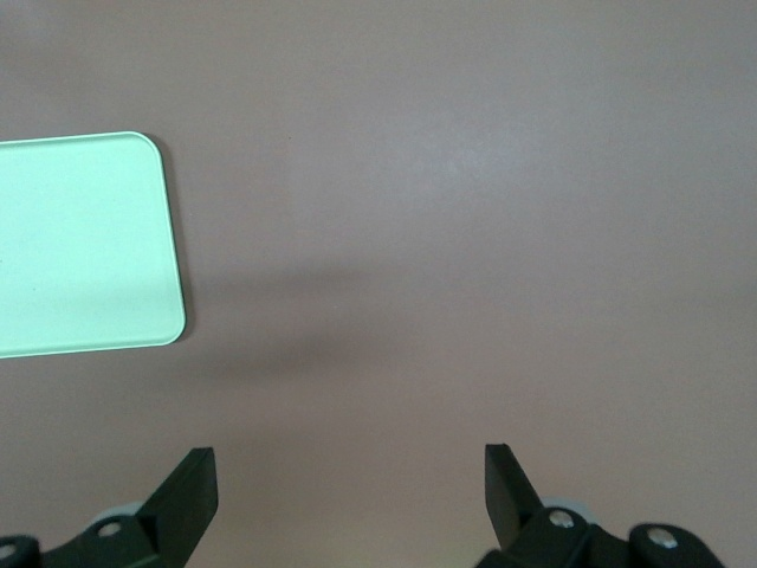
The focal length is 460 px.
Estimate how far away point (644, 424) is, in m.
0.614
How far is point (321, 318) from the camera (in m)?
0.589
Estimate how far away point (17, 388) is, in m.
0.607
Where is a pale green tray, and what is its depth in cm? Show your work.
Location: (90, 283)
Edge pixels: (76, 137), (93, 349)
Apparent size = √((93 - 76)² + (349 - 137)²) = 213 px
Real size ≈ 26.7 cm
Depth = focal length · real size / apparent size = 460 · 26.7 / 213 = 57.7 cm
